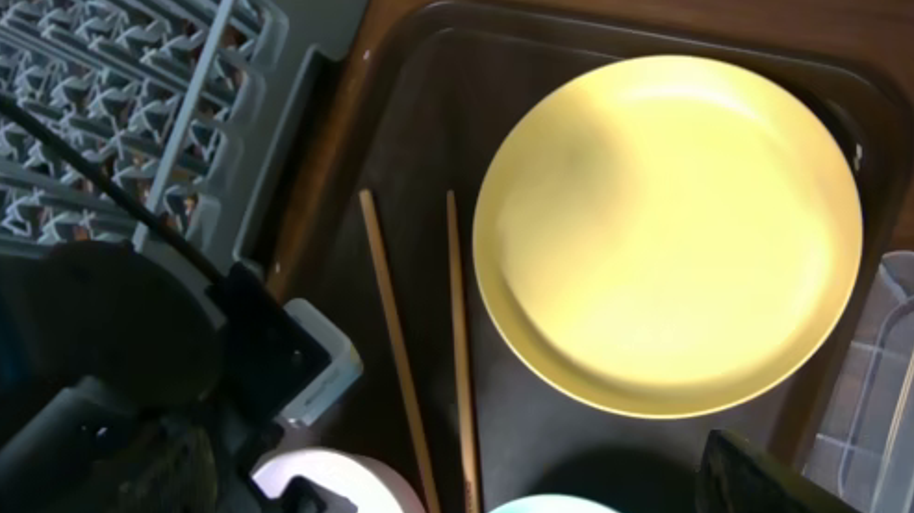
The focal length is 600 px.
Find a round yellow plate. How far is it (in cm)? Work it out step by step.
Pixel: (670, 213)
Opposite edges: (473, 237), (861, 237)
Size in pixels = 861 - 473 = 388 px
Physical size ≈ 18.5 cm
Distance = focal length · physical size / size in pixels = 600 · 18.5 / 388 = 28.6 cm
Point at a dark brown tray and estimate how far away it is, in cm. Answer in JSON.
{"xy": [477, 56], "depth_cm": 37.8}
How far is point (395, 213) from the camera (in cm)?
38.2
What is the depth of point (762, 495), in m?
0.071
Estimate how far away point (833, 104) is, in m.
0.297
